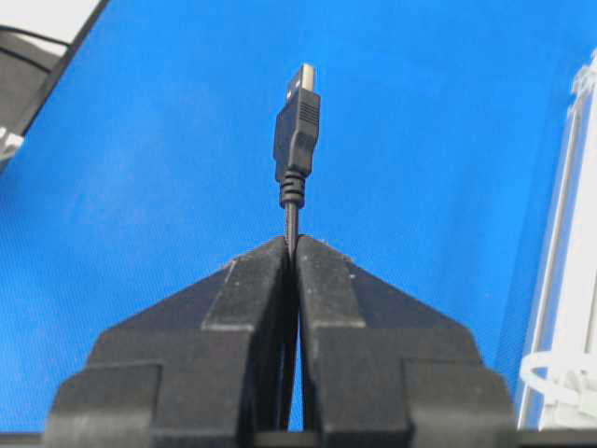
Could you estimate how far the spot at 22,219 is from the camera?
10.4 inches
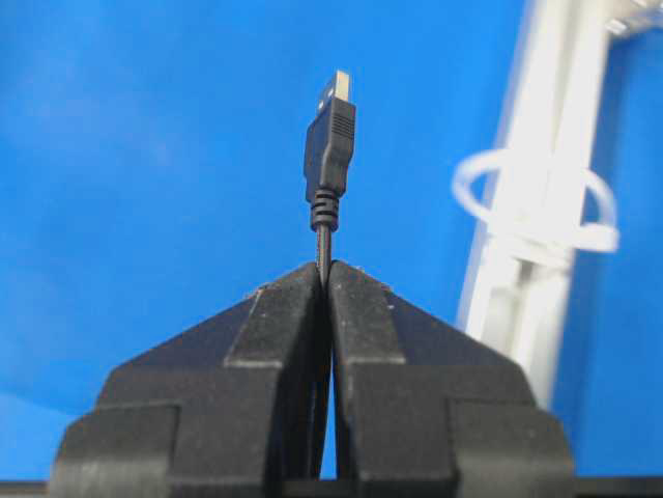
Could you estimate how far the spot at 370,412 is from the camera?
2.8 inches
